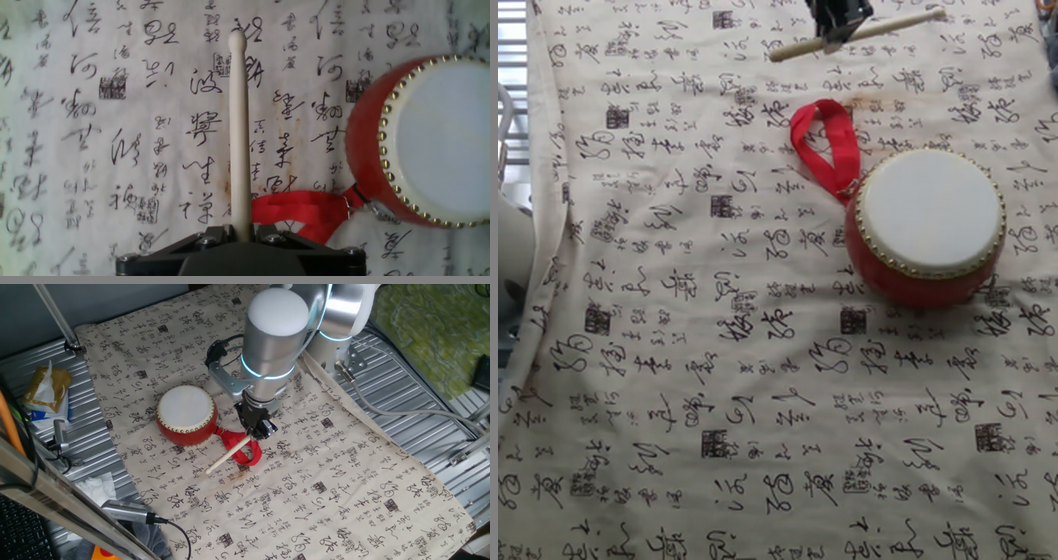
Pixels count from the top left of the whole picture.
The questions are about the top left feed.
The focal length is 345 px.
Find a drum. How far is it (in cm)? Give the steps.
Pixel: (429, 138)
Edge pixels: (417, 60), (417, 223)
Size in pixels = 223 - 60 = 163 px
Real size ≈ 16.3 cm
Distance = focal length * real size / size in pixels = 345 * 16.3 / 163 = 34.5 cm
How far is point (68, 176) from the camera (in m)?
0.420
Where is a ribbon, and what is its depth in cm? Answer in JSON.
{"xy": [307, 210], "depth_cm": 41.2}
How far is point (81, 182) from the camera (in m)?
0.420
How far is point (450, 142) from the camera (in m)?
0.326
